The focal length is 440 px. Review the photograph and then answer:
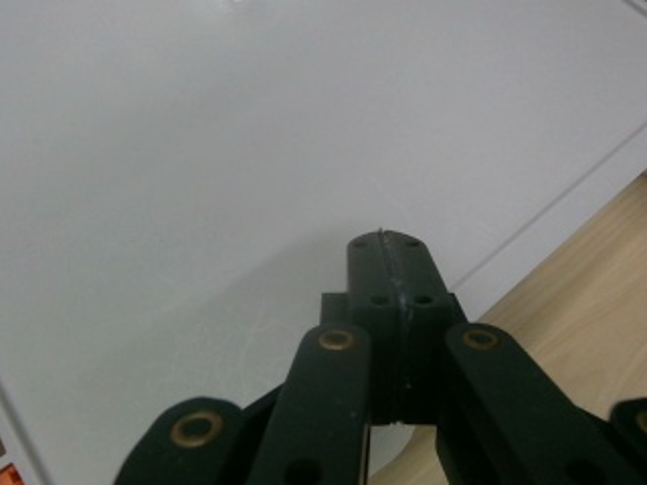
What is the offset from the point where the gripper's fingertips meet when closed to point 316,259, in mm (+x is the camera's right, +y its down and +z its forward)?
(-16, -3, 12)

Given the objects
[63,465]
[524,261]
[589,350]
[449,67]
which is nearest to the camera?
[63,465]

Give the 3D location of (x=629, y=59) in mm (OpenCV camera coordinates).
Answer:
(107, -64, 147)

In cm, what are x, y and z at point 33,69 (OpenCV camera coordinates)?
(-9.5, -5.7, 14.7)

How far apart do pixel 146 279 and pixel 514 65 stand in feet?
0.45

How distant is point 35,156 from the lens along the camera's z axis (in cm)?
13.4

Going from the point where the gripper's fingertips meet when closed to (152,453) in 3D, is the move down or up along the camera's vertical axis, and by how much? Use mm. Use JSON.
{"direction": "down", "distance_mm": 18}

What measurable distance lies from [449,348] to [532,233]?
74 mm

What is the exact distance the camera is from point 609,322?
282 millimetres

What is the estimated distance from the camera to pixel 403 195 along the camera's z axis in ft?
0.43

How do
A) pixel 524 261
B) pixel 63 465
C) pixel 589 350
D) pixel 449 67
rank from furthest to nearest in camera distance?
pixel 589 350, pixel 449 67, pixel 524 261, pixel 63 465

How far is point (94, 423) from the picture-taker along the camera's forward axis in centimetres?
10.6

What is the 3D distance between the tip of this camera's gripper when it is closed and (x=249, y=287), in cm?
3.6

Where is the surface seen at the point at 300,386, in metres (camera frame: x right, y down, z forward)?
(-0.003, 0.020, 0.061)

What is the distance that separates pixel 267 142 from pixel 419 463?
0.21 m

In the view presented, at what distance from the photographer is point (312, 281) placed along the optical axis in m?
0.12

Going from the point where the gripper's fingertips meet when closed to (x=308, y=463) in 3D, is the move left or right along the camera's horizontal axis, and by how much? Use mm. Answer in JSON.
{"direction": "left", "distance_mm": 16}

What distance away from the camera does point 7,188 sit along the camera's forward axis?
0.13 m

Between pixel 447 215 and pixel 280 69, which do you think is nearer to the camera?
pixel 447 215

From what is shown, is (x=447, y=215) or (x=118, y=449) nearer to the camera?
(x=118, y=449)

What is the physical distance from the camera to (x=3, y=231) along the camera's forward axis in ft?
0.41

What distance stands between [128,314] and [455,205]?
0.316 ft

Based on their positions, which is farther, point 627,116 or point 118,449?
point 627,116

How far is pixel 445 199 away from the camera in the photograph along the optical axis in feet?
0.43

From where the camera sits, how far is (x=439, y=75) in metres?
0.15

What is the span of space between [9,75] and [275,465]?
158 mm

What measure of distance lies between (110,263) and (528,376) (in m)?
0.11
